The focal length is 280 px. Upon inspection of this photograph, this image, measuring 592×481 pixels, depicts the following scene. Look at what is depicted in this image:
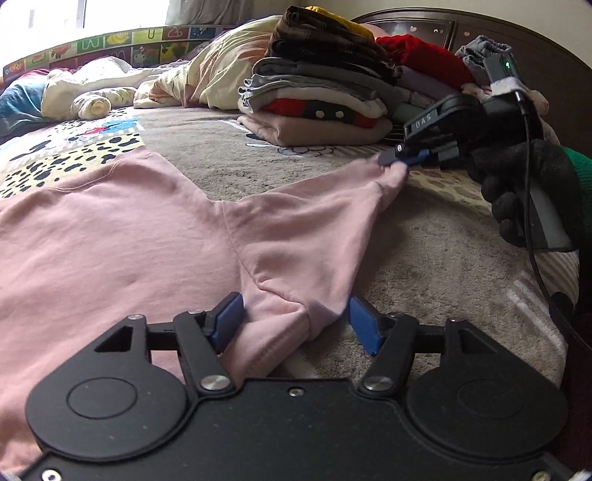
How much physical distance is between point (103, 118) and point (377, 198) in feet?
2.866

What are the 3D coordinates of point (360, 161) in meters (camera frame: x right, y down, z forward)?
(0.069, -0.085, 0.290)

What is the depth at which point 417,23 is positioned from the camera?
0.892m

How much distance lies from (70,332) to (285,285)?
12.5cm

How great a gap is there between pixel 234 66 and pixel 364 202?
50.9cm

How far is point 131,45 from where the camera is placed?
1032 mm

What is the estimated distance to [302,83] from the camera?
0.390 metres

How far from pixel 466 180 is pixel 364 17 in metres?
1.330

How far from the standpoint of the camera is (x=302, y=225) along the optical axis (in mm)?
194

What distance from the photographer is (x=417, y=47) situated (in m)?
0.394

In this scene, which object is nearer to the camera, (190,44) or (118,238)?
(118,238)

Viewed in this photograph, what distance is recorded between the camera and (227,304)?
11.7 centimetres

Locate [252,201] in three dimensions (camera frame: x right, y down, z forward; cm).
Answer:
(-3.4, -2.8, 20.5)

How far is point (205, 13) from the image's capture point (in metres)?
1.144

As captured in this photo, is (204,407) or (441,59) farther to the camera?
(441,59)

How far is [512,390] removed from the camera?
4.6 centimetres

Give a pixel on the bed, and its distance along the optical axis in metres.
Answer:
(437, 266), 0.190 metres

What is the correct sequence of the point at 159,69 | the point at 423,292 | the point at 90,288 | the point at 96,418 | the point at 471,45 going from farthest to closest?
1. the point at 159,69
2. the point at 471,45
3. the point at 423,292
4. the point at 90,288
5. the point at 96,418
